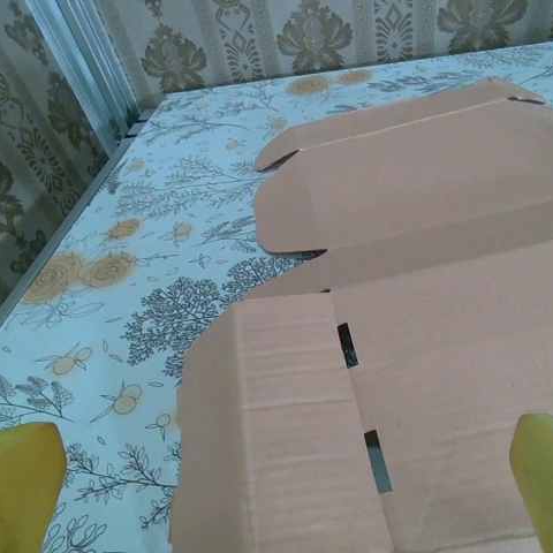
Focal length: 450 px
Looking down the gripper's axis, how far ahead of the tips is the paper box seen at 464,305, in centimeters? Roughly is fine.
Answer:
8 cm
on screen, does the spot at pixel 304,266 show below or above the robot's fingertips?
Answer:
above
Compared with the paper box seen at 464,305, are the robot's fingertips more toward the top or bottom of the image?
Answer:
bottom
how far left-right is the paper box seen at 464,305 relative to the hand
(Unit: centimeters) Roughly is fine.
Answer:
7 cm to the right
